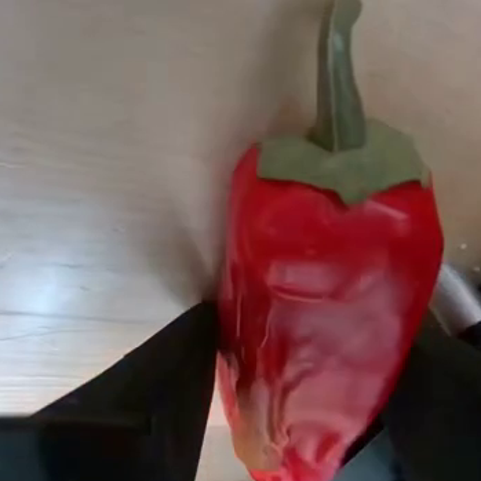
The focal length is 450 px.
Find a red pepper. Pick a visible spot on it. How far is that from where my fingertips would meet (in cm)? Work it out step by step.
Where the fingertips would meet: pixel (300, 319), depth ≈ 10.9 cm
Red pepper: pixel (325, 312), depth ≈ 7.3 cm
Ahead = object depth - fingertip depth = 7.3 - 10.9 = -3.6 cm
Right of the fingertips ≈ 0.1 cm
Down from the fingertips ≈ -0.7 cm
Distance = sqrt(ahead^2 + right^2 + down^2) = sqrt((-3.6)^2 + 0.1^2 + (-0.7)^2) = 3.7 cm
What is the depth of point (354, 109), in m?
0.07
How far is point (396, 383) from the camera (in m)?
0.09
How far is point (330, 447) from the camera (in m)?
0.08
